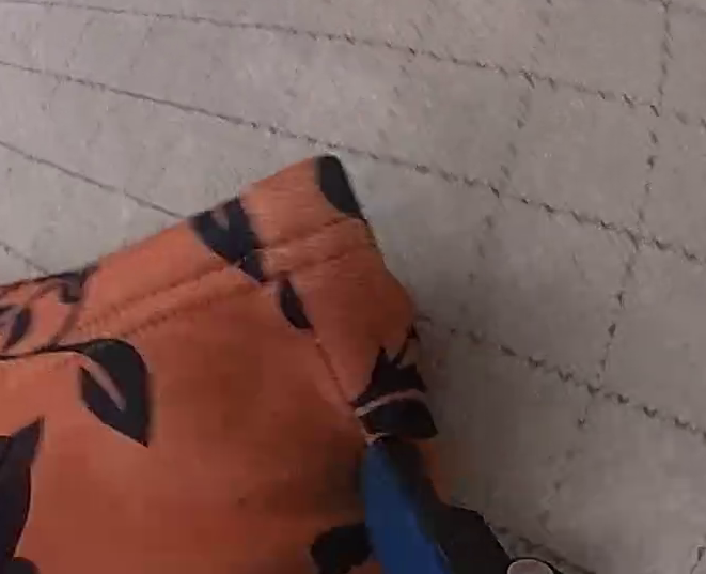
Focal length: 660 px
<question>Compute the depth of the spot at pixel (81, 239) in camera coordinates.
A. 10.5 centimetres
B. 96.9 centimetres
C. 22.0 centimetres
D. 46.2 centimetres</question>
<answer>C</answer>
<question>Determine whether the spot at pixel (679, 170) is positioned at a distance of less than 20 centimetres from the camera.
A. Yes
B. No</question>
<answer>A</answer>
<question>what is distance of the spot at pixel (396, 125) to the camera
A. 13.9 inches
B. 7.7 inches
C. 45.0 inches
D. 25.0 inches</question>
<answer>B</answer>
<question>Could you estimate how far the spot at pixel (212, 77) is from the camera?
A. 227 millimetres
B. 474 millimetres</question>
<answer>A</answer>
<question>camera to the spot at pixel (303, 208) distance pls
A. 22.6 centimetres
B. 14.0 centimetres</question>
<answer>B</answer>
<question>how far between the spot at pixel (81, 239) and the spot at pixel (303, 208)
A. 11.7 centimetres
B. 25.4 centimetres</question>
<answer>A</answer>
